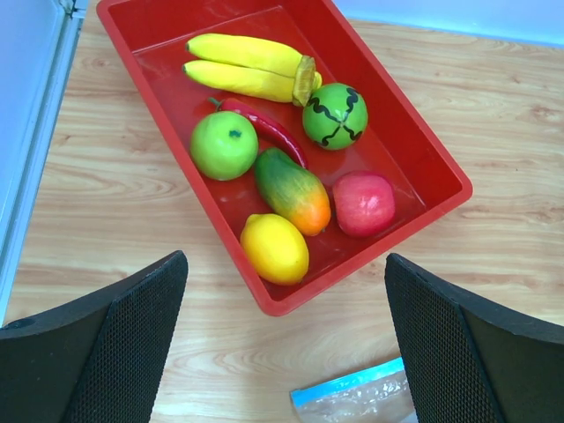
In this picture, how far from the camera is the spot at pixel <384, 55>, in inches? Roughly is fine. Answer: approximately 22 in
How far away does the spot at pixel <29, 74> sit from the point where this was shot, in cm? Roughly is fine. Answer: approximately 45 cm
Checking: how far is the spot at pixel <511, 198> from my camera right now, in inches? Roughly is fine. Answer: approximately 20 in
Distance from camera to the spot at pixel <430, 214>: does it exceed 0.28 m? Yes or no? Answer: yes
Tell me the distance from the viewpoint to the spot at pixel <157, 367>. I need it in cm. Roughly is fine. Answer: approximately 12 cm
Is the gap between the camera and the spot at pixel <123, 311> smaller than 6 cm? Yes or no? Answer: no
